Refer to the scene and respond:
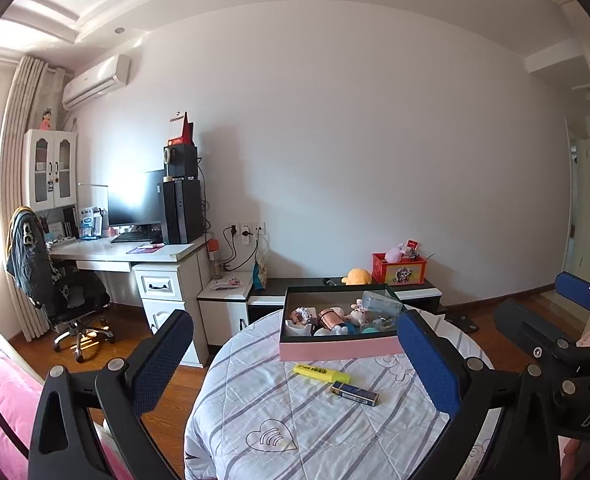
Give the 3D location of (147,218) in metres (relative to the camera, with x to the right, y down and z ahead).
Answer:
(-1.016, -0.145, 1.474)

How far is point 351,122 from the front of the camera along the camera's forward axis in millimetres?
1504

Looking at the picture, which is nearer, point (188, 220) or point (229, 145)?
point (188, 220)

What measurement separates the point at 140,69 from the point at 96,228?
55.97 inches

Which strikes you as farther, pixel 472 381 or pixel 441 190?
pixel 441 190

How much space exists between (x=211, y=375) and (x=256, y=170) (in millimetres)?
1382

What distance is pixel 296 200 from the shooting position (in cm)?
160.6

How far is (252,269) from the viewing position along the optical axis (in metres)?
1.668

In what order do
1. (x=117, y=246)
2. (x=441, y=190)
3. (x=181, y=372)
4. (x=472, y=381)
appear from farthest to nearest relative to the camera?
(x=441, y=190) > (x=117, y=246) > (x=181, y=372) > (x=472, y=381)

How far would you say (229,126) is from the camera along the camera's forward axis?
59.64 inches

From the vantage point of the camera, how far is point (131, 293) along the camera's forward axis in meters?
1.825

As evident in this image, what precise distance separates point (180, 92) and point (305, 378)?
1931 mm

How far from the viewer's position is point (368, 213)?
1615 mm

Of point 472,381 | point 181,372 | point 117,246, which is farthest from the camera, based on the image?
point 117,246

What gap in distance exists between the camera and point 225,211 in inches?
63.86

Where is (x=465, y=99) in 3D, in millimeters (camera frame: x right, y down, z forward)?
(1411, -1152, 1420)

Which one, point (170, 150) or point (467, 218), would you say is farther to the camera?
point (467, 218)

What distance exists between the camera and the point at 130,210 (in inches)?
57.60

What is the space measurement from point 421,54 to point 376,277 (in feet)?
5.937

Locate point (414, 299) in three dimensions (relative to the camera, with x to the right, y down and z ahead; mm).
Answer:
(707, 352, 1313)

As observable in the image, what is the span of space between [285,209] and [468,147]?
5.059 feet

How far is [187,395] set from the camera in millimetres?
1055

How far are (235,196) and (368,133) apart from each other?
99.8 cm
